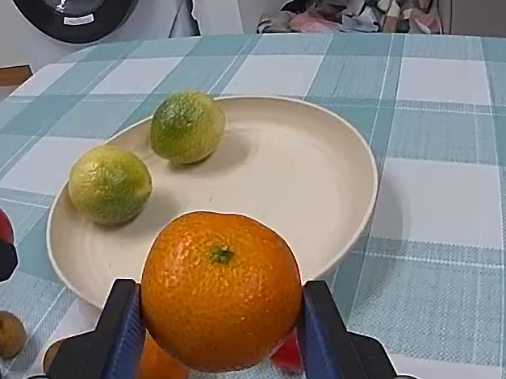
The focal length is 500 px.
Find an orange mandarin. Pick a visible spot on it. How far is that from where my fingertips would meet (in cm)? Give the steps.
Where the fingertips would meet: at (223, 312), depth ≈ 12.9 cm
Orange mandarin: at (221, 290), depth ≈ 10.1 cm
Ahead = object depth − fingertip depth = 10.1 − 12.9 = -2.8 cm
Right of the fingertips ≈ -0.1 cm
Down from the fingertips ≈ -1.3 cm
Straight-line distance = √(ahead² + right² + down²) = √((-2.8)² + (-0.1)² + (-1.3)²) = 3.1 cm
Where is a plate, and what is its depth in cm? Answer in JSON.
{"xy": [278, 176], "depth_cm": 29.4}
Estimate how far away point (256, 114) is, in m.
0.335
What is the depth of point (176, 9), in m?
1.154
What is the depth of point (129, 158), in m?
0.276
